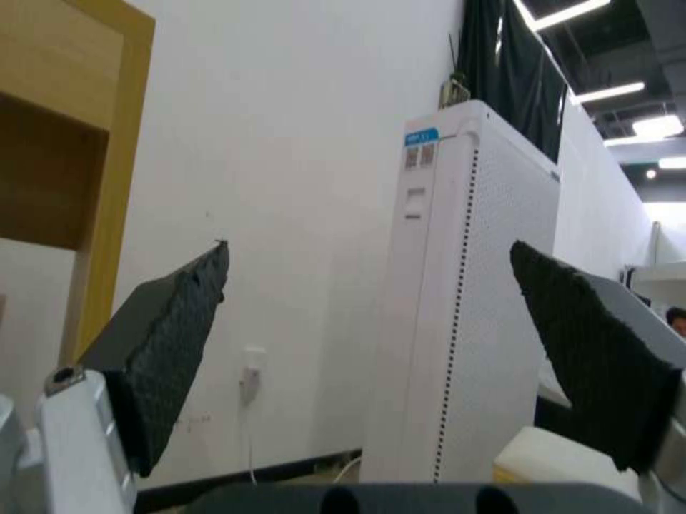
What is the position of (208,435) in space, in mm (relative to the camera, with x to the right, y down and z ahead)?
(-438, 433, 1115)

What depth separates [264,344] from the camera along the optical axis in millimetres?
1225

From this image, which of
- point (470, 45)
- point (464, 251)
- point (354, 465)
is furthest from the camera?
point (470, 45)

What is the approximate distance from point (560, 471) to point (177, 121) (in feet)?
3.731

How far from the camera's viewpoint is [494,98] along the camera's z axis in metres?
2.001

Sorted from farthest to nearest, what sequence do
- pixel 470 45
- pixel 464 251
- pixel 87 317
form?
pixel 470 45, pixel 464 251, pixel 87 317

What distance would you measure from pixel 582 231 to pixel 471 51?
6.703ft

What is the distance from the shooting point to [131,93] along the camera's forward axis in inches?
13.64

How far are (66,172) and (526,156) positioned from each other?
1144 millimetres

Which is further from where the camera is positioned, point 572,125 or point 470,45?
point 572,125

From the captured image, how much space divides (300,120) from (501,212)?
72.6cm

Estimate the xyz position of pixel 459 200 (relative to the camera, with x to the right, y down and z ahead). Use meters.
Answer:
(0.309, -0.111, 0.925)

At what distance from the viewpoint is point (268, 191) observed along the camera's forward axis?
1.208 meters

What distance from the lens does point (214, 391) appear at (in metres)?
1.119

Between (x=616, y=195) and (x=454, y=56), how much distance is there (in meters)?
3.042

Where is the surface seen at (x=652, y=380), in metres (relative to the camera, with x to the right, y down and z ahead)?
(0.065, 0.020, 0.073)

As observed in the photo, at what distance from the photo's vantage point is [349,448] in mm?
1523

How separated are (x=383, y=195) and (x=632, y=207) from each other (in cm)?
422.1

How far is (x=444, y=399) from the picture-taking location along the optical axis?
901 millimetres

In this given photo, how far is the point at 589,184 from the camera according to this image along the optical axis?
3178 mm

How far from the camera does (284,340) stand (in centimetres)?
127.9

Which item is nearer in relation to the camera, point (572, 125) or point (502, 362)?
point (502, 362)
